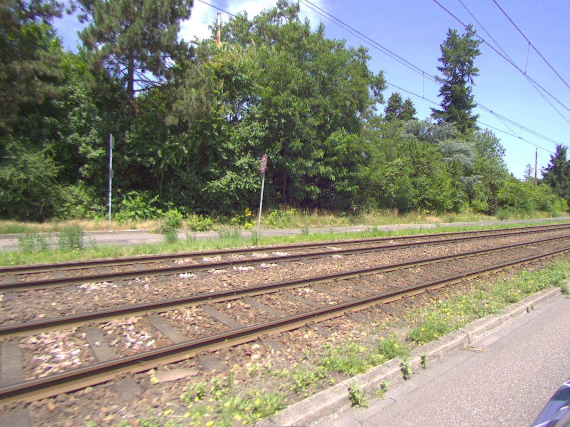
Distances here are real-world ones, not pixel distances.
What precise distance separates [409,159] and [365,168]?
36.3 ft

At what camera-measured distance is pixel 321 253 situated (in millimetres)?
9500

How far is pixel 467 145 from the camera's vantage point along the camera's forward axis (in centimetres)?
3874

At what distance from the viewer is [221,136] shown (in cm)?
1773

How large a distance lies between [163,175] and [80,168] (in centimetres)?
385

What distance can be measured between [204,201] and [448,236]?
39.7 feet

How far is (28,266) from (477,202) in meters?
42.3

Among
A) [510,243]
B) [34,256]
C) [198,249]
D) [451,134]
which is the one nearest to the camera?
[34,256]

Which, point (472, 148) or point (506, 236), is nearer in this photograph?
point (506, 236)

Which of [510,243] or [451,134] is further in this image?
[451,134]

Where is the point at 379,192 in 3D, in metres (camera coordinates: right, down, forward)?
(8.05, -1.72, 29.76)

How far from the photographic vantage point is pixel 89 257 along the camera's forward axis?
8.32 meters

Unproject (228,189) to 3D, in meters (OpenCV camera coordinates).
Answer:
(-2.79, -1.14, 17.41)

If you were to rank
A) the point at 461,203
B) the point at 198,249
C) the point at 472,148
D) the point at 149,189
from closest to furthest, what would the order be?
the point at 198,249
the point at 149,189
the point at 461,203
the point at 472,148

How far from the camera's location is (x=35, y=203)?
46.1ft

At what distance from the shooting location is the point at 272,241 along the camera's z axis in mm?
11602

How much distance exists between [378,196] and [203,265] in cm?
2384

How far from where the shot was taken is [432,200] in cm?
3207

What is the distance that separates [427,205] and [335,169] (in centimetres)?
1392

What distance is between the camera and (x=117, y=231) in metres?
14.6

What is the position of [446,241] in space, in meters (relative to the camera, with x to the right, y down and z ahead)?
(6.42, 1.06, 13.91)

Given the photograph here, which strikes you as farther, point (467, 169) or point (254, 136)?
point (467, 169)

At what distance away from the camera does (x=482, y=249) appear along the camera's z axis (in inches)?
446
